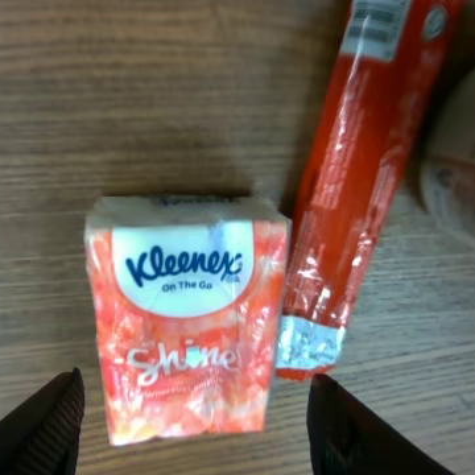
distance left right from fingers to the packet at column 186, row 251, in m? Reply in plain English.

0.002 m to the left to line up with the packet at column 186, row 251.

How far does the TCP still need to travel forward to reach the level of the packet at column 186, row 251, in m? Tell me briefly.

0.021 m ahead.

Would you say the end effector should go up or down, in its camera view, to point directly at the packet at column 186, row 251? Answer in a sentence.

It has to go up to point at the packet at column 186, row 251.

